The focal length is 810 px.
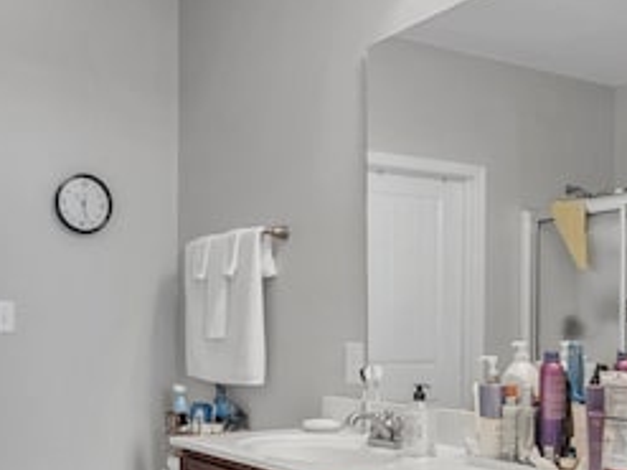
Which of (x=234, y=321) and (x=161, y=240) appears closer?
(x=234, y=321)

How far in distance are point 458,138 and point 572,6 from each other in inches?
15.8

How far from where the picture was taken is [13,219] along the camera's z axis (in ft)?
9.73

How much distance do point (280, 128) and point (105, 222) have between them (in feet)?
2.81

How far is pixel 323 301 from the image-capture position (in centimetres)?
256

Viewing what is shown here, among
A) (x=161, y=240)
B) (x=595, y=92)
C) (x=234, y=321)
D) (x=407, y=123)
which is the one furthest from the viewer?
(x=161, y=240)

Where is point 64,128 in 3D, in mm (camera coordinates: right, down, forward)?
(-977, -414, 3123)

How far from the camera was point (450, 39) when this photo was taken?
2.22 meters

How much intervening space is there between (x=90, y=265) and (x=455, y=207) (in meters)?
1.58

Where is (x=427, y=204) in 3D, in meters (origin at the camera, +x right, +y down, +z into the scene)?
(0.29, -0.08, 2.25)

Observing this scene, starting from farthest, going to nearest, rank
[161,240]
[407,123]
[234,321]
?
[161,240] > [234,321] > [407,123]

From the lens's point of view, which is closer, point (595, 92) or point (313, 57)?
point (595, 92)

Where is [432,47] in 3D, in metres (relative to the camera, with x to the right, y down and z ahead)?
(0.30, -0.49, 2.27)

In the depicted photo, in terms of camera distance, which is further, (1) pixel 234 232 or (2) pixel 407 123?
(1) pixel 234 232

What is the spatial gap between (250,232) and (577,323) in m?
1.19

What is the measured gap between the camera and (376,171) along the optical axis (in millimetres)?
2384

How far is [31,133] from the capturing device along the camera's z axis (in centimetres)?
304

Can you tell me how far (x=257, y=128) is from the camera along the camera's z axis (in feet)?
9.57

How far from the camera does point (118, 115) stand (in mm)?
3265

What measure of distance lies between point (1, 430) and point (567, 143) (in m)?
2.16

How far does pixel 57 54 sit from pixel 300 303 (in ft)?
4.65

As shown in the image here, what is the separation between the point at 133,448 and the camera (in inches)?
125

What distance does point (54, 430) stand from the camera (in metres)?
2.98
